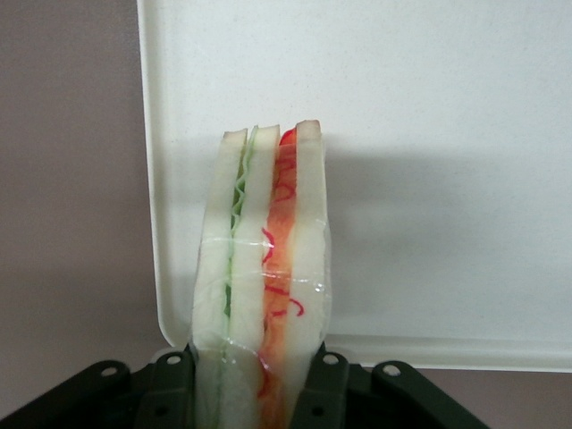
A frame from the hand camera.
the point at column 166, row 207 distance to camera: 21.8 centimeters
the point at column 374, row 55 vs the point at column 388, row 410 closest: the point at column 388, row 410
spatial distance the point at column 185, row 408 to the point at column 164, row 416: 0.5 centimeters
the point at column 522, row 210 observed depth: 22.5 centimeters
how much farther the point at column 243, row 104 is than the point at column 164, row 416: 11.7 centimeters
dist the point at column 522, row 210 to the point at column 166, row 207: 22.9 centimeters
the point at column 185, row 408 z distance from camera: 8.7 centimeters
